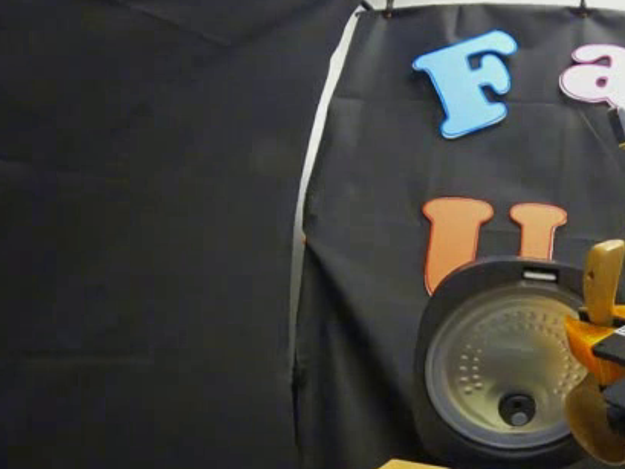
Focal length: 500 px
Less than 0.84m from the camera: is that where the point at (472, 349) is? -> yes
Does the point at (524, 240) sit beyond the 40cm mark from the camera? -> yes
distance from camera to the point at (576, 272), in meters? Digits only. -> 0.389
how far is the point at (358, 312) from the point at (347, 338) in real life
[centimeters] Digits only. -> 7.6
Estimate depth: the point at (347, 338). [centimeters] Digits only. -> 111.2
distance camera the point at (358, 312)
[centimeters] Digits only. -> 109.8
